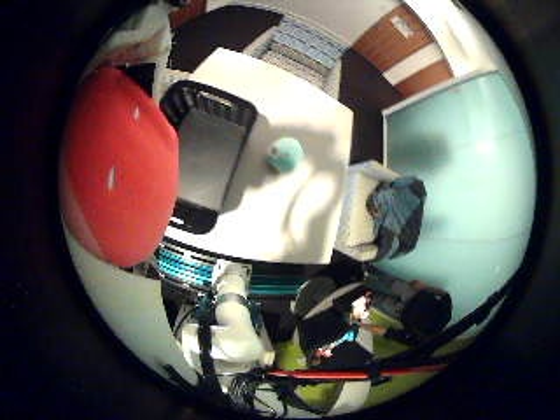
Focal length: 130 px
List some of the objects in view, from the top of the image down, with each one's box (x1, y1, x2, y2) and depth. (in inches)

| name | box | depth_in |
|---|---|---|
| light green ball | [266, 136, 304, 173] | 15.1 |
| blue gray cloth | [366, 177, 427, 261] | 42.7 |

